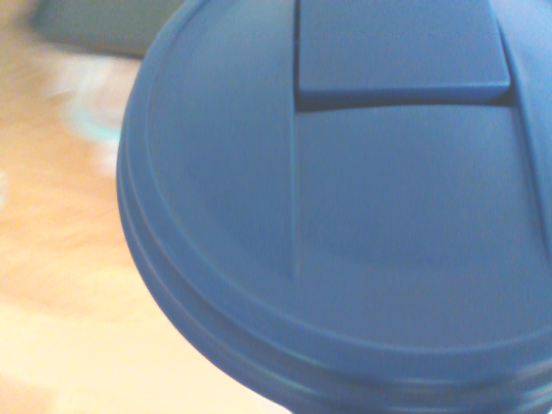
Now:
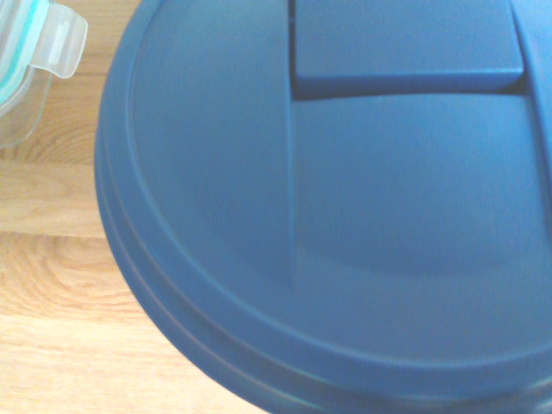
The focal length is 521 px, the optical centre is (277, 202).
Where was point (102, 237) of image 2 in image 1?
hidden
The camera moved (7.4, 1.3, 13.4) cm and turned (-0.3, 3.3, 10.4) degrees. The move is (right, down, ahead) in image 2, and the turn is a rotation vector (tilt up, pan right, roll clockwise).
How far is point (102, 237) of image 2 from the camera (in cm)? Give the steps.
Match in image 1: hidden, so can't triangulate
Depth: about 33.4 cm
